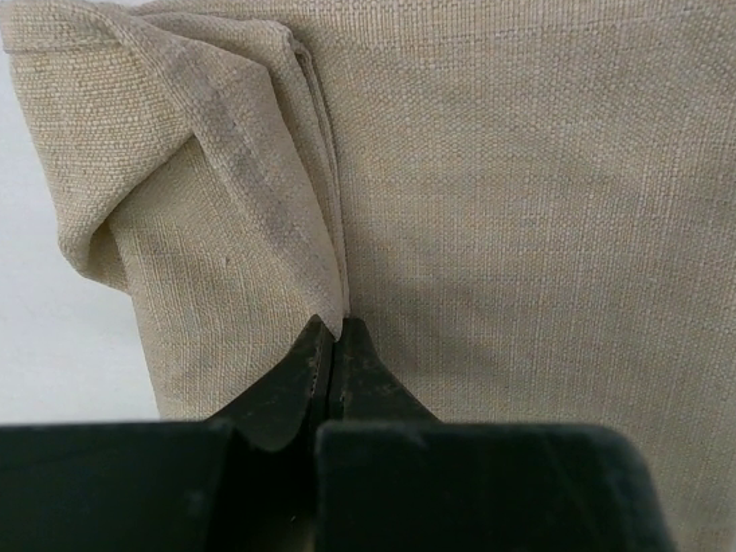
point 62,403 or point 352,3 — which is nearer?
point 352,3

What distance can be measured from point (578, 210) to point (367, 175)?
2.10 inches

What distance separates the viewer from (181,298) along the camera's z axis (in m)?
0.149

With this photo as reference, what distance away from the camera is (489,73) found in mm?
117

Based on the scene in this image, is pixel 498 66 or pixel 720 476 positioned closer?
pixel 498 66

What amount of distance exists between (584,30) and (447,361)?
9.1 cm

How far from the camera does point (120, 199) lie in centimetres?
13.1

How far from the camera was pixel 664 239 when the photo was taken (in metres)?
0.129

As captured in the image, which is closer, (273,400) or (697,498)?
(273,400)

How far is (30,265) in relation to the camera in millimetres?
165

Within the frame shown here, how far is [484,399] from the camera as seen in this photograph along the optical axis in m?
0.155

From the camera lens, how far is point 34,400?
0.621 ft

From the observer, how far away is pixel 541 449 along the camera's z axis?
1.30 inches

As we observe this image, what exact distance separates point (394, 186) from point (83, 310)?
0.110 m

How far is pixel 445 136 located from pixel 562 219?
0.036 m

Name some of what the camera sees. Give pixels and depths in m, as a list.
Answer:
- napkin [505, 181]: 0.130 m

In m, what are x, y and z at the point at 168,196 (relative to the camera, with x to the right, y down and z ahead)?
(-0.053, -0.021, 0.139)

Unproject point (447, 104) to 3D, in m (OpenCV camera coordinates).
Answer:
(0.019, -0.040, 0.122)
